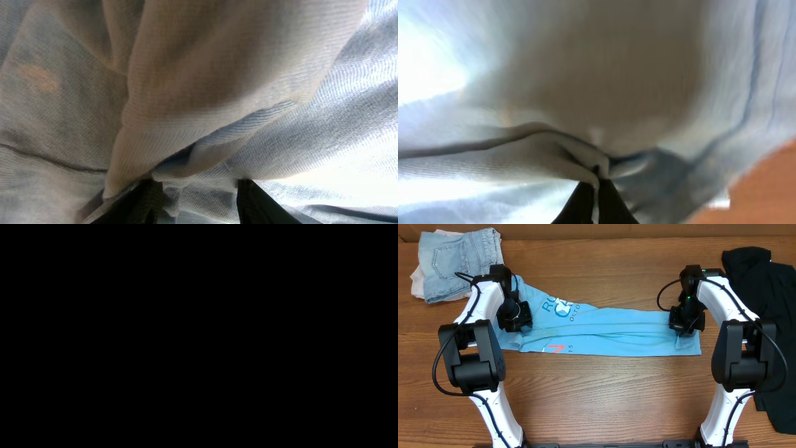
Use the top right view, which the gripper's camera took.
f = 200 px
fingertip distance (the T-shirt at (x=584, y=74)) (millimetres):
52
